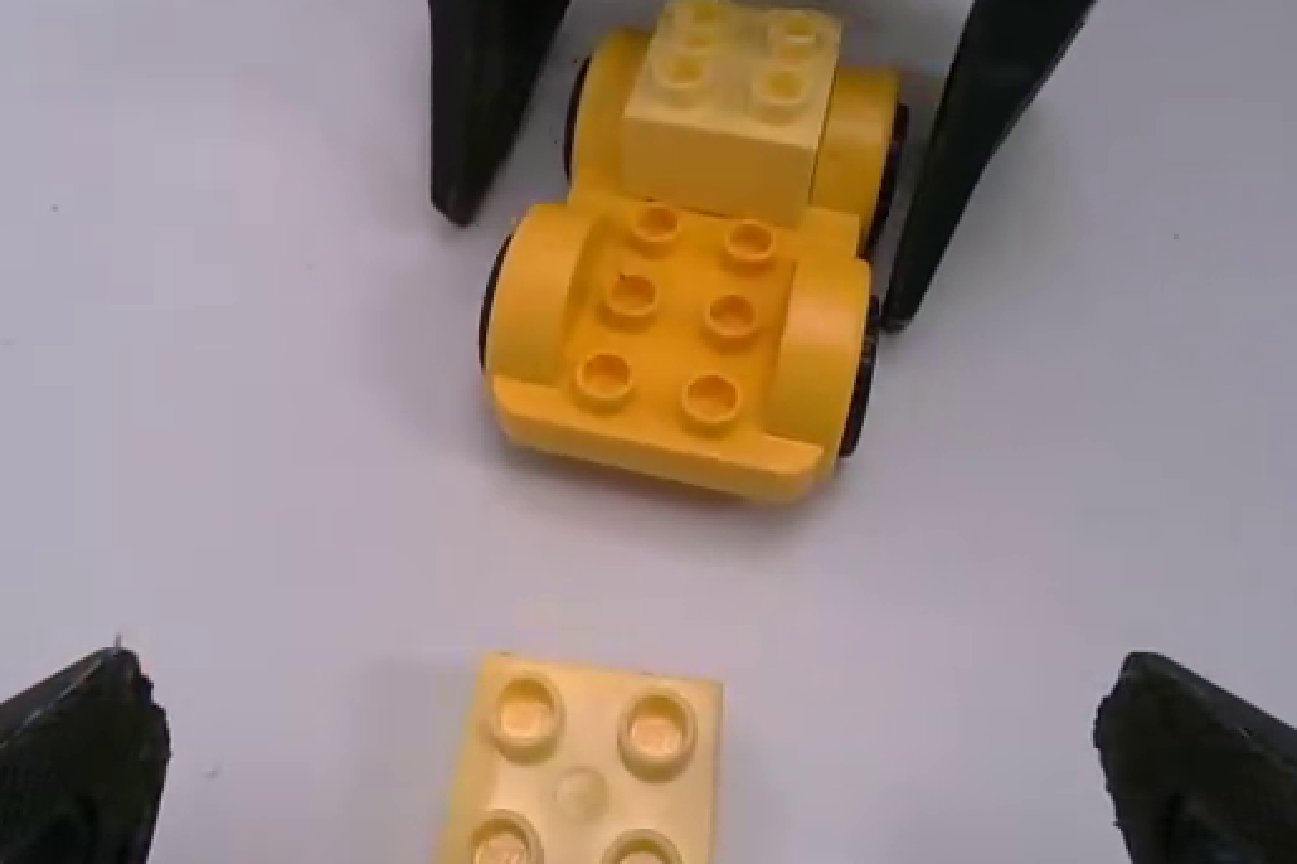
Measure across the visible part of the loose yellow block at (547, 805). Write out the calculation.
Physical span ≈ 3.1 cm
Opposite edges: (449, 800), (713, 816)
Apparent span = √((713 - 449)² + (816 - 800)²) = 264 px
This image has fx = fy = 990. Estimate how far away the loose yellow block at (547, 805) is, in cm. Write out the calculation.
Depth = focal length · physical span / apparent span = 990 · 3.1 / 264 = 11.6 cm
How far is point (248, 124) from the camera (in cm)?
21.4
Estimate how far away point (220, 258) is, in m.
0.192
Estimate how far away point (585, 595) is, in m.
0.153
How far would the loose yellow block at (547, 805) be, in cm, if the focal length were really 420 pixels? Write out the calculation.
Depth = focal length · physical span / apparent span = 420 · 3.1 / 264 = 4.9 cm
